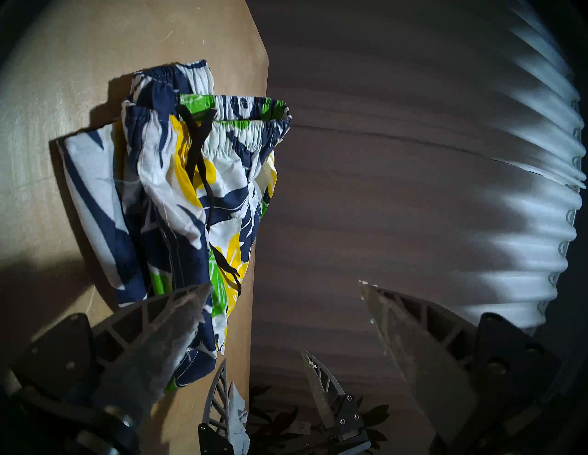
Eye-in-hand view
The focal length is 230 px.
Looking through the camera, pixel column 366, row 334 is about 123.6 cm away.
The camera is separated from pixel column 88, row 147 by 8.6 cm.
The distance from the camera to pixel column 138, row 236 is 13.1 cm.
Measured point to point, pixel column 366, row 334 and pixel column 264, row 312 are 59.9 cm apart.
